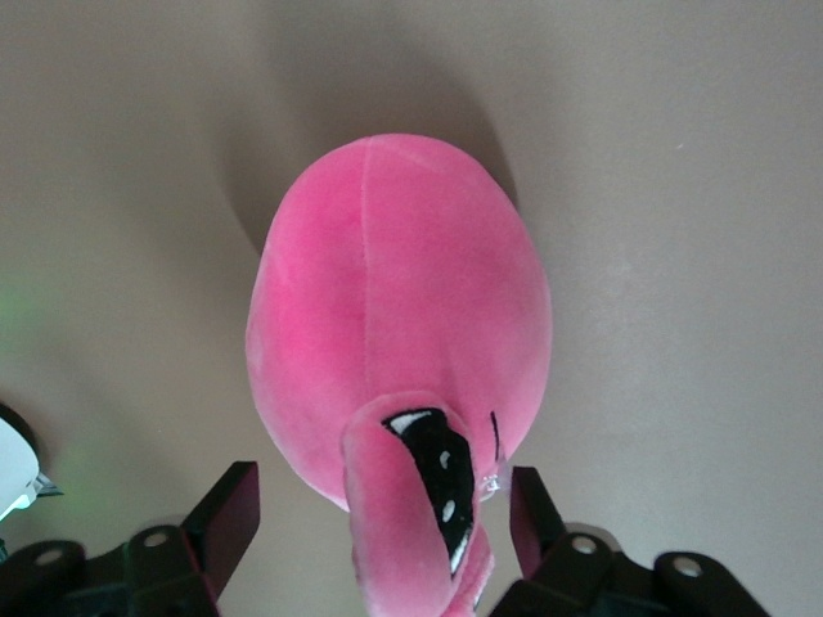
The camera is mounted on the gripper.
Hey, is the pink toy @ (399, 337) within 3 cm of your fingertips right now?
no
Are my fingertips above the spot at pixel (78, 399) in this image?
no
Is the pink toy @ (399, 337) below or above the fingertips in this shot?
above
